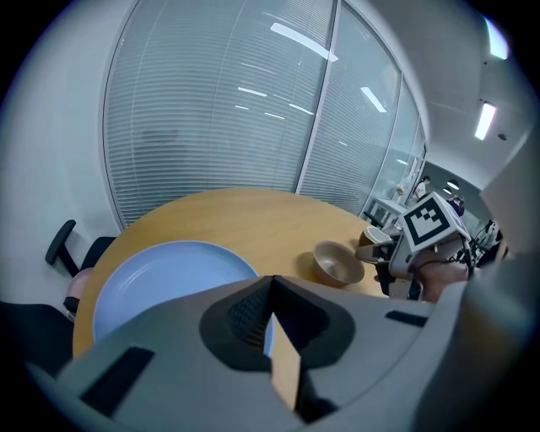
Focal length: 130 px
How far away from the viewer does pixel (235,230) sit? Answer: ~32.5 centimeters
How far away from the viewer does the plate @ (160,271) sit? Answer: ~17.4 centimeters
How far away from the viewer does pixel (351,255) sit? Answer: ~25.8 centimeters
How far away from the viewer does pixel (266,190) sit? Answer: ~65.2 centimeters
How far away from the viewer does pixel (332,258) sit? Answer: ~28.3 centimeters
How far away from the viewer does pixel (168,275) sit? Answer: ~17.4 centimeters
